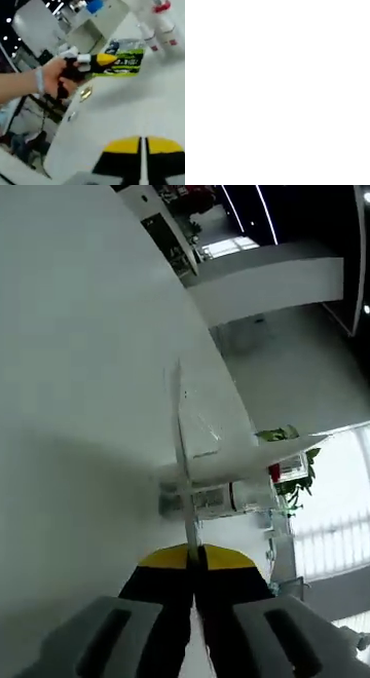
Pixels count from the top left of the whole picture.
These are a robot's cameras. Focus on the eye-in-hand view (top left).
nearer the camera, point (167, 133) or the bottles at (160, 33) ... Point (167, 133)
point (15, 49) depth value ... 475.5 centimetres
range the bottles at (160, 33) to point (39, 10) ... 476.5 centimetres
